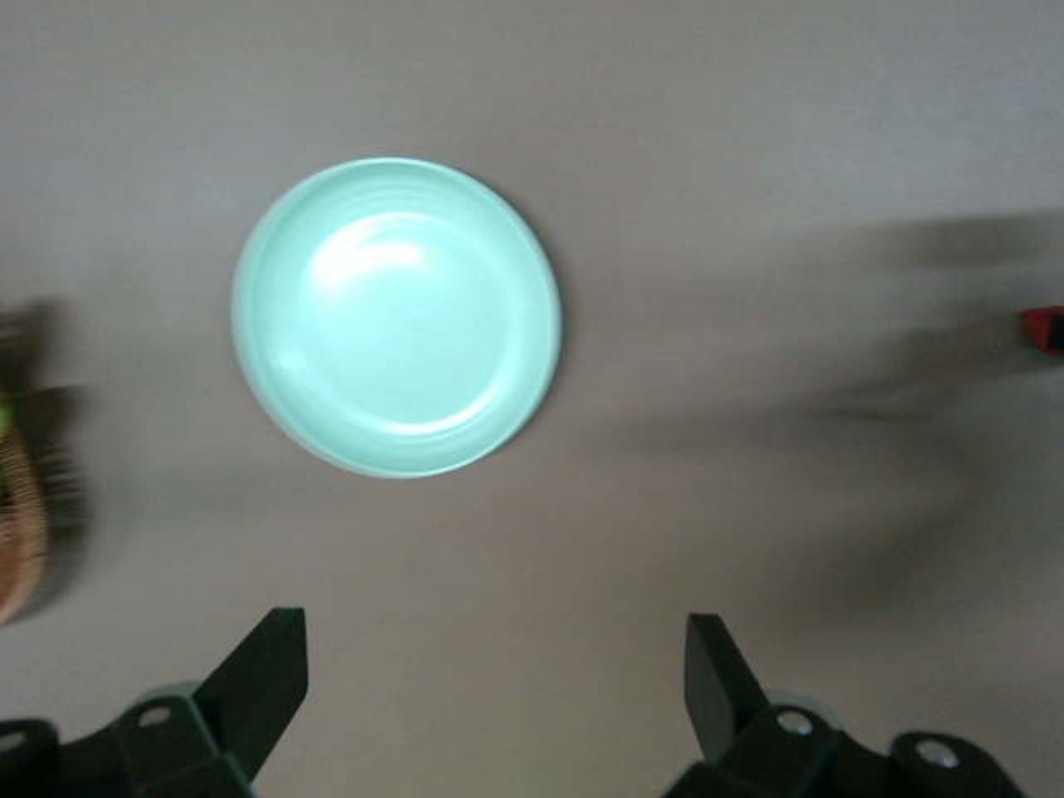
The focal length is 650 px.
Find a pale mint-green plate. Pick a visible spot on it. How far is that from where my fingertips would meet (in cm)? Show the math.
Where the fingertips would meet: at (496, 649), depth: about 16.4 cm
Pale mint-green plate: at (396, 311), depth: about 41.9 cm
Forward = object depth - fingertip depth = 41.9 - 16.4 = 25.5 cm
Right of the fingertips: about -8.1 cm
Down from the fingertips: about -12.4 cm
Total distance = sqrt(forward^2 + right^2 + down^2) = sqrt(25.5^2 + (-8.1)^2 + (-12.4)^2) = 29.5 cm
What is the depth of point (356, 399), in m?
0.432
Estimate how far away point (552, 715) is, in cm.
49.8
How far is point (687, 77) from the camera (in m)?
0.388
